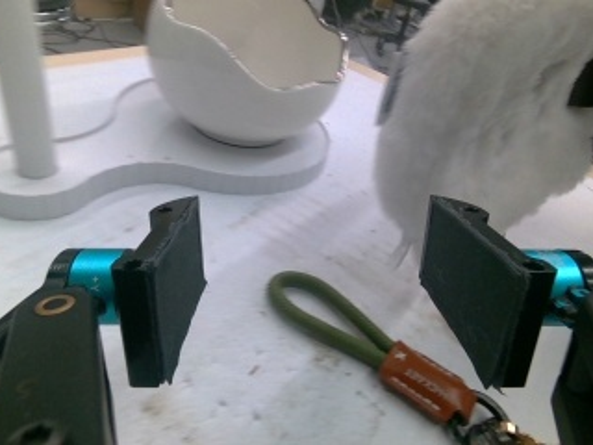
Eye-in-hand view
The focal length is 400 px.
Operator: Please report the distance between the lens and point (x=219, y=410).
(A) 3 inches
(B) 1 inch
(C) 6 inches
Robot: C
Operator: Please report the distance between the lens and point (x=165, y=412).
(A) 6 inches
(B) 10 inches
Robot: A
Operator: Please report the distance between the lens and point (x=169, y=117).
(A) 12 inches
(B) 8 inches
Robot: A
Operator: Please report the distance between the lens and point (x=382, y=62).
(A) 284 inches
(B) 192 inches
(C) 419 inches
(D) 130 inches
Robot: D
Operator: Please report the distance between the lens and point (x=584, y=112).
(A) 15 inches
(B) 8 inches
Robot: B
Operator: Please report the distance between the lens and point (x=239, y=21).
(A) 21 inches
(B) 12 inches
(C) 37 inches
Robot: B
